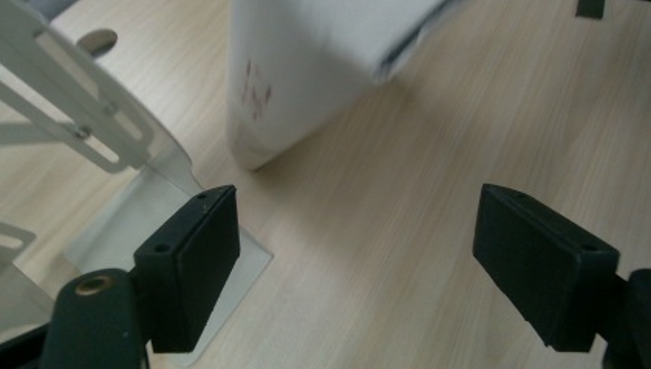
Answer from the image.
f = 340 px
Which one is closer up, the spot at (129, 53) or the spot at (340, 257)?
[a] the spot at (129, 53)
[b] the spot at (340, 257)
-> b
Can you tell how far the spot at (456, 321) is from the camera?
[a] 194 millimetres
[b] 290 millimetres
-> a
Estimate, in the real 3D scene, the distance from the spot at (340, 257) to the spot at (204, 23).
[a] 605 millimetres
[b] 285 millimetres
-> b
Which is nearer to us in this shot, the spot at (204, 23) or the spot at (404, 164)?
[a] the spot at (204, 23)
[b] the spot at (404, 164)
-> b
What's the camera's distance to the spot at (190, 22)?
[a] 352 millimetres
[b] 1055 millimetres
[c] 1827 millimetres
[d] 609 millimetres
-> a
Tell me the distance between the camera and the spot at (633, 118).
[a] 241 millimetres
[b] 339 millimetres
-> a
what is distance between the spot at (190, 22) and the spot at (633, 118)
[a] 3178 millimetres
[b] 400 millimetres
[c] 1593 millimetres
[d] 799 millimetres
-> b
